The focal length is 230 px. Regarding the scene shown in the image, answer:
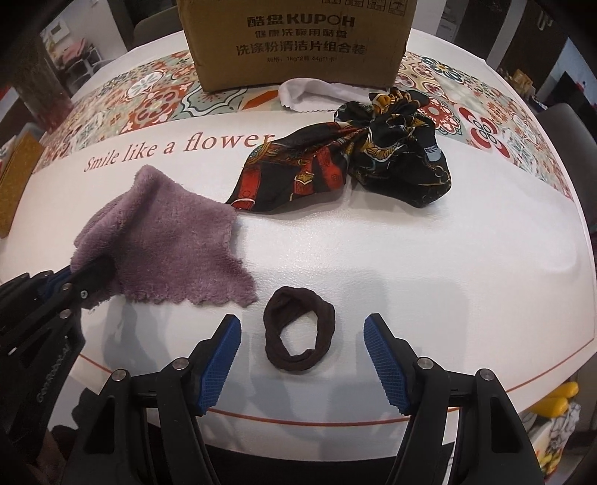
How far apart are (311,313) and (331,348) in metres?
0.026

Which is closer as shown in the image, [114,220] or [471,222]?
[114,220]

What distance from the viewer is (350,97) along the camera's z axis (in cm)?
19.5

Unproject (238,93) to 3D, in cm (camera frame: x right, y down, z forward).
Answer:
(-7.5, -19.2, 21.4)

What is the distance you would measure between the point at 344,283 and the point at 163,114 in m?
0.292

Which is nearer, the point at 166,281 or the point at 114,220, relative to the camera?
the point at 114,220

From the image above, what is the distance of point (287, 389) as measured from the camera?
129 millimetres

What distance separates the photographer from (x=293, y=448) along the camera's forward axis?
4.52 inches

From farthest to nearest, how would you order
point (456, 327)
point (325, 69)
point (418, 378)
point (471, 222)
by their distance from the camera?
point (325, 69), point (471, 222), point (456, 327), point (418, 378)

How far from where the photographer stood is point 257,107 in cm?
20.3

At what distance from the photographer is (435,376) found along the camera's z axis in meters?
0.066

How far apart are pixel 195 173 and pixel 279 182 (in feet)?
0.270

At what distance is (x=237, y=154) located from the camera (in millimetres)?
182

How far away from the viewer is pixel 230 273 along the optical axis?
0.147 m

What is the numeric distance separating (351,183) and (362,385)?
0.486 feet

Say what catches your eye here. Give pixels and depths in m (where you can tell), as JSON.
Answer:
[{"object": "table", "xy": [448, 261], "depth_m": 0.154}, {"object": "dark brown fabric ring", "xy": [299, 330]}, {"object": "white cloth", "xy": [316, 93], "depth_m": 0.200}, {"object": "cardboard box", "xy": [299, 41]}]

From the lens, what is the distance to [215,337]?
0.096 metres

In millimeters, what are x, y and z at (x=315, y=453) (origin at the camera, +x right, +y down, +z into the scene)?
(9, 133, 114)
